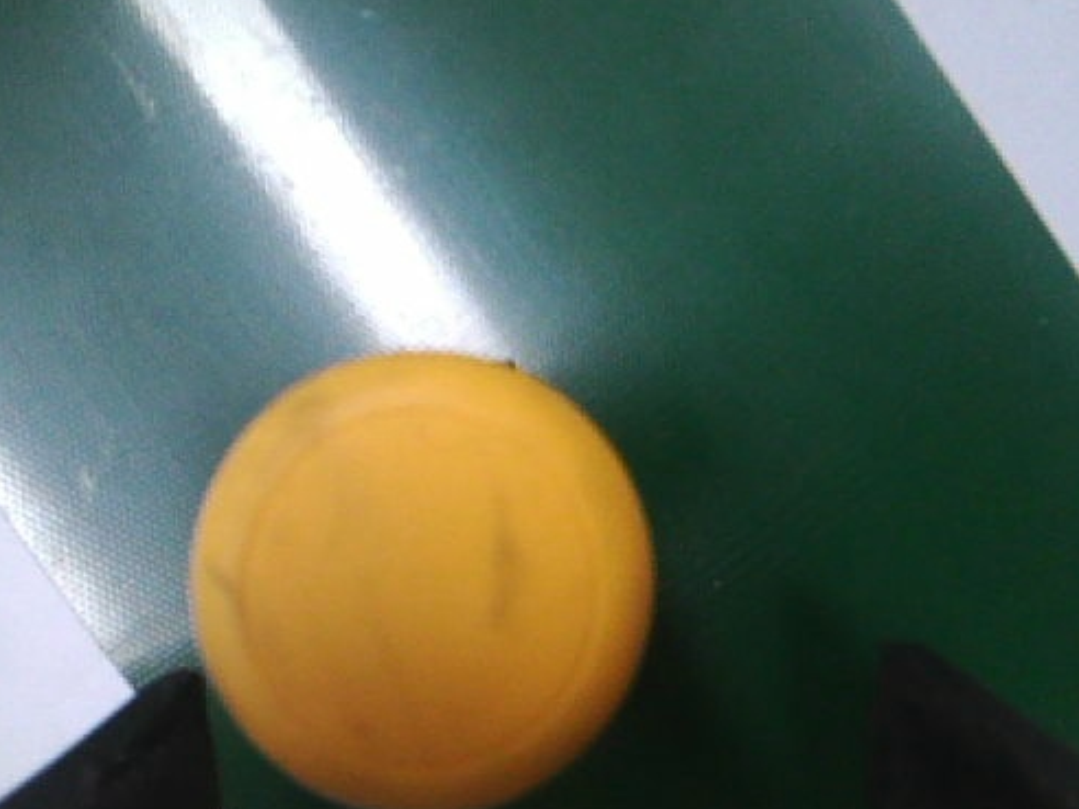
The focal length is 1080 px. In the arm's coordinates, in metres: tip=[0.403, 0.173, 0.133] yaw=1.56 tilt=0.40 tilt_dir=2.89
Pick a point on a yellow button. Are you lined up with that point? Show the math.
Yellow button: at (424, 540)
Spot straight below the gripper: (560, 744)
Gap right in the image ≈ -0.014 m
Gap up in the image ≈ 0.023 m
Image right, in the arm's axes = (cos(yaw), sin(yaw)) = (cos(1.56), sin(1.56)) = (0.011, 1.000)
Image up, in the arm's axes = (-sin(yaw), cos(yaw)) = (-1.000, 0.011)
Move = gap right × image right + gap up × image up = -0.014 × (0.011, 1.000) + 0.023 × (-1.000, 0.011) = (-0.023, -0.014) m
Goal = tip + move = (0.403, 0.173) + (-0.023, -0.014) = (0.380, 0.159) m
Distance to move = √((-0.023)² + (-0.014)²) = 0.027 m
Lined up (within 0.02 m)? 0.027 ≥ 0.02, so no
